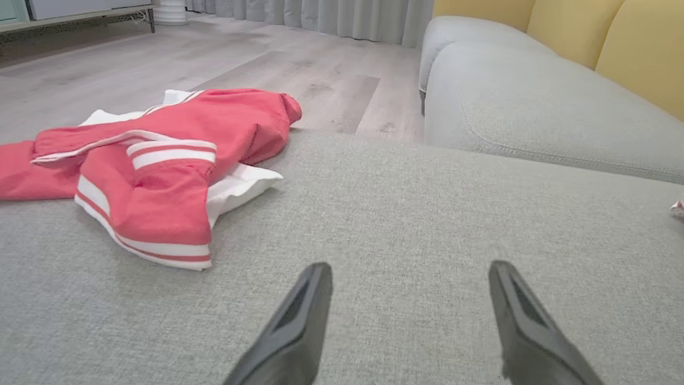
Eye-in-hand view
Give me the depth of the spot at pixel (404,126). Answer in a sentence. The distance between the camera and the spot at pixel (404,126) comes out to 1.72m.
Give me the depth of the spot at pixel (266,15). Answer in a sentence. The distance between the camera and the spot at pixel (266,15) comes out to 3.79m.
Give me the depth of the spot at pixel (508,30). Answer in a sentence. The distance between the camera and the spot at pixel (508,30) comes out to 2.11m.
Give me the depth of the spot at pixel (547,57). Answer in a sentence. The distance between the camera and the spot at pixel (547,57) comes out to 1.31m.
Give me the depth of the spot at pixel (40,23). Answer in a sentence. The distance between the camera and the spot at pixel (40,23) comes out to 2.05m.
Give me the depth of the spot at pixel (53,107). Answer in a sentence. The distance between the camera and the spot at pixel (53,107) comes out to 1.56m.
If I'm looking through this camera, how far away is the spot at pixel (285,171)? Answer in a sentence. In camera coordinates, the spot at pixel (285,171) has a depth of 0.36m.
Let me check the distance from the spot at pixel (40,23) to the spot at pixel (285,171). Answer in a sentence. In the real scene, the spot at pixel (40,23) and the spot at pixel (285,171) are separated by 2.24m, point to point.
